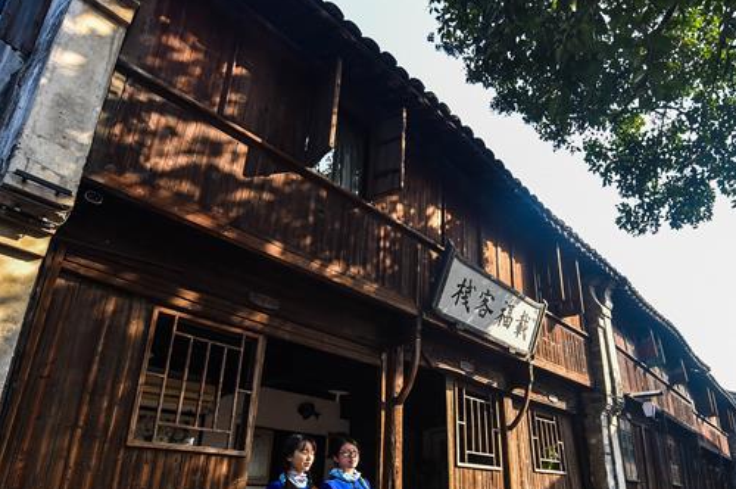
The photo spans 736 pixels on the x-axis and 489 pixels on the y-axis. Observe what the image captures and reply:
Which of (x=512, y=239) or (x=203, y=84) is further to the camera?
(x=512, y=239)

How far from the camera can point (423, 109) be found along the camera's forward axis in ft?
24.5

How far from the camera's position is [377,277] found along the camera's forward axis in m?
6.47

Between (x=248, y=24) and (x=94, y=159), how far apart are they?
8.87ft

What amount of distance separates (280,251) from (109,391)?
184 centimetres

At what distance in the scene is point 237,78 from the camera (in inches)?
248

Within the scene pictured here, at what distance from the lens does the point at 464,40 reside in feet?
26.5

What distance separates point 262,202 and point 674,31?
17.0 ft

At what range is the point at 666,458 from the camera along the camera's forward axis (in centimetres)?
1324

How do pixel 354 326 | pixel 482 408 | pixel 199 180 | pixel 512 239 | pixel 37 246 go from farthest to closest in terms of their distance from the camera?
pixel 512 239 > pixel 482 408 > pixel 354 326 > pixel 199 180 > pixel 37 246

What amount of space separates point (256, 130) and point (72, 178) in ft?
7.30

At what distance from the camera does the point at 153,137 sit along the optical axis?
5.06m

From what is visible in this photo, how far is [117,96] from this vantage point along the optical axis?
5.03m

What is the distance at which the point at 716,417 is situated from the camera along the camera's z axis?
63.8 ft

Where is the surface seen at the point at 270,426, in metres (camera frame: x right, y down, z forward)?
(-1.47, 2.91, 8.50)

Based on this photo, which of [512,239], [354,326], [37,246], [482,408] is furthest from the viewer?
[512,239]

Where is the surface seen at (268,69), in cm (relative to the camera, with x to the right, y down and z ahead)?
(-102, -191, 664)

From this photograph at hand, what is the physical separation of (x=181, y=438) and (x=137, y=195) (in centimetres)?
207

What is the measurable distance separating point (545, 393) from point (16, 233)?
26.6 ft

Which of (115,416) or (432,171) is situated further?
(432,171)

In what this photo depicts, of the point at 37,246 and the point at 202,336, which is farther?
the point at 202,336

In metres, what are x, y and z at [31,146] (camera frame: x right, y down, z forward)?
(-2.21, -0.61, 4.27)

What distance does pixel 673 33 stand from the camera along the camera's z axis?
597 centimetres
